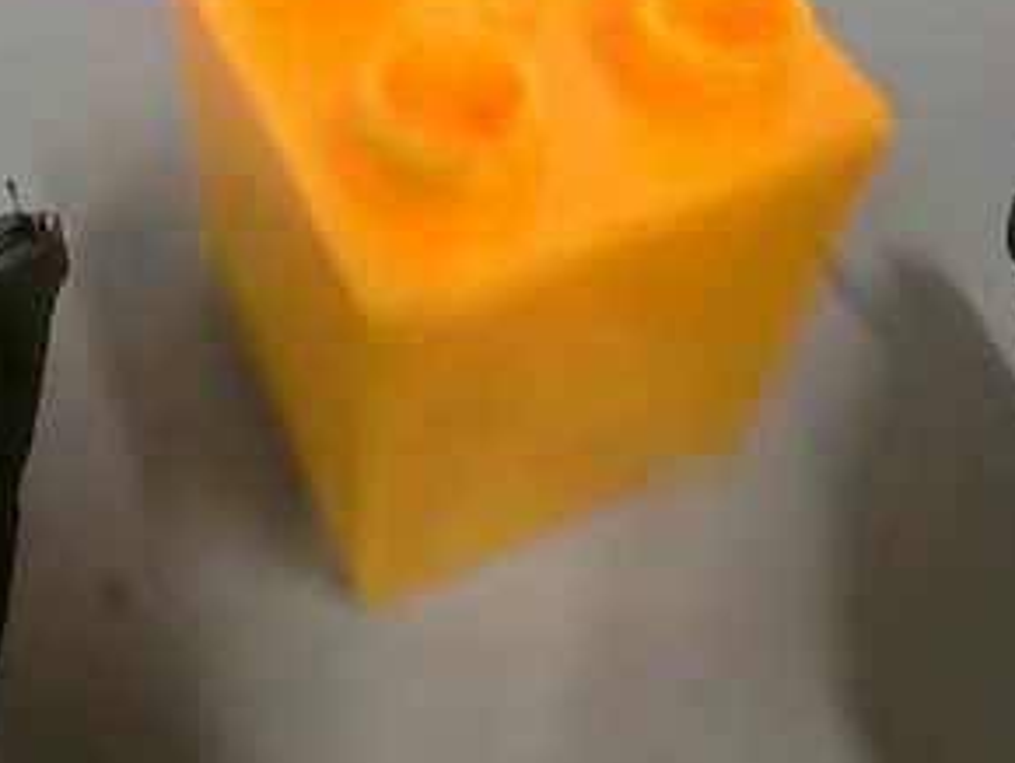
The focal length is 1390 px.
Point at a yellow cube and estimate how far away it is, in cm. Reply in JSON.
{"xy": [512, 176], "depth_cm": 7.3}
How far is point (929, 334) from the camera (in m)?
0.105
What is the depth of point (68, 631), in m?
0.091
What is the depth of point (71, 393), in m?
0.101
